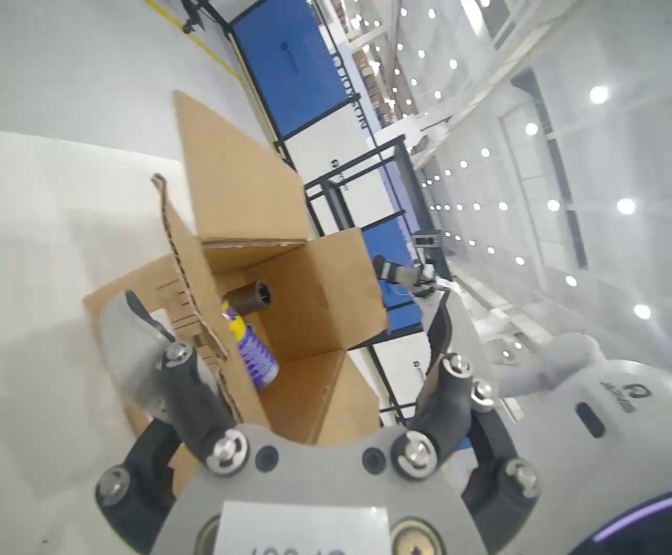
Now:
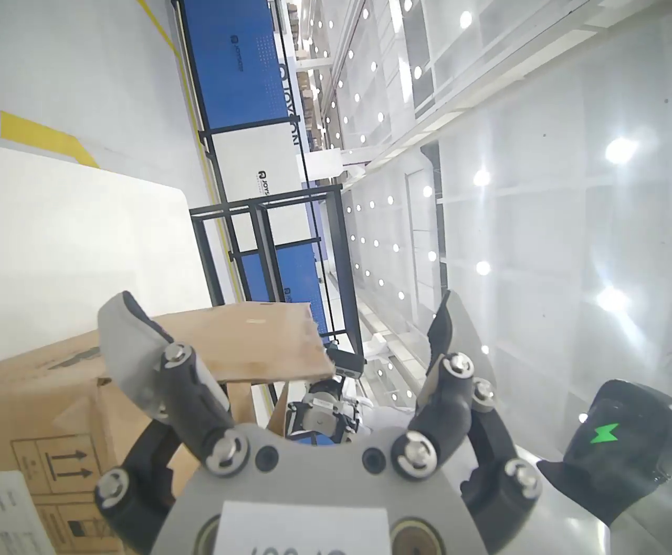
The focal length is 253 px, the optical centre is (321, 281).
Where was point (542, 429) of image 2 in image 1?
out of view
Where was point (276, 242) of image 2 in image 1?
[359, 223]
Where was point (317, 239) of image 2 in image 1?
[401, 213]
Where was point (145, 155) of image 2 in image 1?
hidden
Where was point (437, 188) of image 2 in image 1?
[544, 121]
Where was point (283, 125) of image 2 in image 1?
[346, 109]
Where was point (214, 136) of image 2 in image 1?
[287, 142]
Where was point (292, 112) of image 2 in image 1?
[353, 94]
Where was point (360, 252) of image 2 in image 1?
[459, 221]
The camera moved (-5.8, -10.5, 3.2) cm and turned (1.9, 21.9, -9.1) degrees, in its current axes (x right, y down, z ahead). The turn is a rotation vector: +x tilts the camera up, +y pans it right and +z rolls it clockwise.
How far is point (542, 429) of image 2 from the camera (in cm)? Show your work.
In image 1: out of view, so can't triangulate
Estimated depth ≈ 347.7 cm
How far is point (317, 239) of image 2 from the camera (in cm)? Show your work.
In image 1: (401, 213)
Lens distortion: small
Without the rotation = (401, 213) rotated by (-1.9, -21.9, 9.1) degrees = (310, 230)
Shift in y = 230 - 239 = -9 px, too small to triangulate
Estimated depth ≈ 314.0 cm
